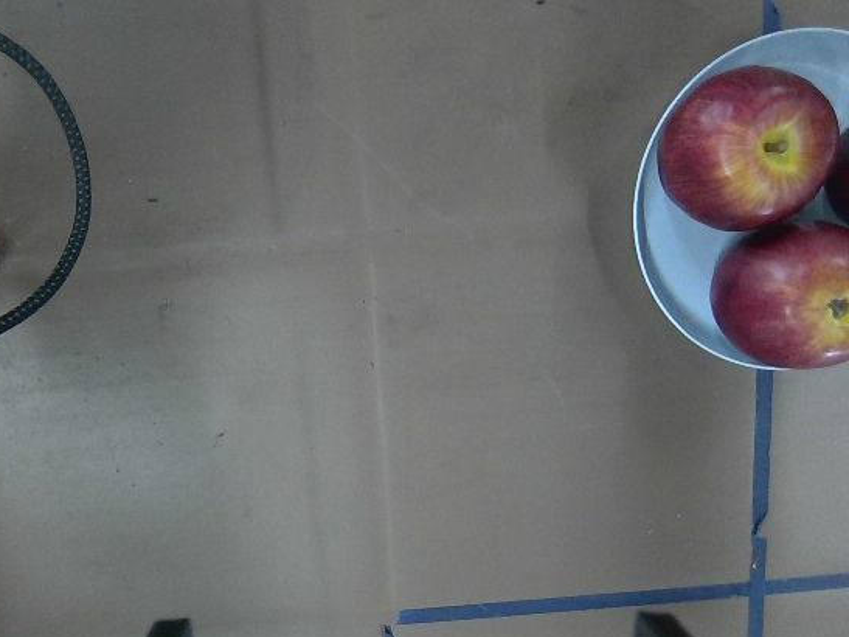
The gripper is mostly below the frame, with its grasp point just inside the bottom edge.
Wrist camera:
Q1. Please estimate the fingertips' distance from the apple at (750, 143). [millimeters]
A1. approx 296 millimeters

